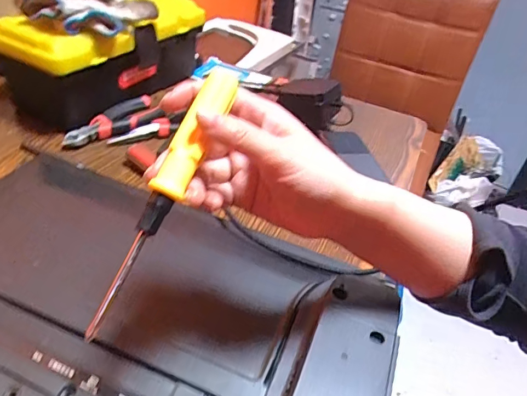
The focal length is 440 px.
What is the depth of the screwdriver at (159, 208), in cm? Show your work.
Edges: (229, 71), (85, 340)
Physical span across the view: about 16.3 cm
Span in the image = sqrt((229 - 85)^2 + (340 - 71)^2) = 305 px
Distance from the camera = focal length * physical span / span in the image = 440 * 16.3 / 305 = 23.5 cm
